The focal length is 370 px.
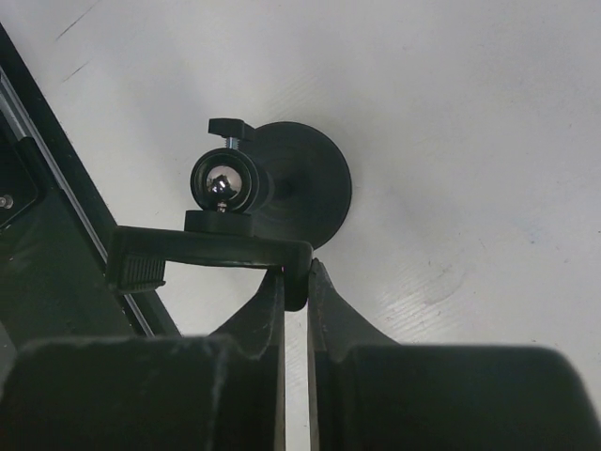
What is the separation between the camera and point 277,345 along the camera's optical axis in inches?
3.00

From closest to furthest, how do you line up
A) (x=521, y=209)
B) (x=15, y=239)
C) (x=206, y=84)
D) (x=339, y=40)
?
(x=521, y=209) < (x=339, y=40) < (x=206, y=84) < (x=15, y=239)

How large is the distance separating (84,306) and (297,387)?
0.222 meters

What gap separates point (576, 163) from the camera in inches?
10.91

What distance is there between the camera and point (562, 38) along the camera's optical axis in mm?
278

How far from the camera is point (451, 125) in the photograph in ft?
0.964

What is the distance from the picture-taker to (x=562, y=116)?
10.96 inches

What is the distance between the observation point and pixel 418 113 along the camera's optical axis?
29.8 cm

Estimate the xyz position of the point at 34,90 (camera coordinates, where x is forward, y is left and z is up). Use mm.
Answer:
(370, 273, 143)

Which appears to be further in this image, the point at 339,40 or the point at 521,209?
the point at 339,40

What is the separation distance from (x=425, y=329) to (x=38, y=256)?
14.80 inches

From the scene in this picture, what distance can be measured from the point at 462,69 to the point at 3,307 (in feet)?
1.602

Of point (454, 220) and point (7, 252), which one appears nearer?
point (454, 220)

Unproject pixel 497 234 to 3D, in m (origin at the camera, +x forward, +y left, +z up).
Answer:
(0.288, -0.155, -0.003)

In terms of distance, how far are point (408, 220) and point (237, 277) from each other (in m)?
0.156

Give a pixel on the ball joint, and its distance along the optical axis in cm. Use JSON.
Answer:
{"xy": [222, 183], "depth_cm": 14.6}

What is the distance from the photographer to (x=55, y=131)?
366 mm

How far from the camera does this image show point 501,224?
11.32 inches
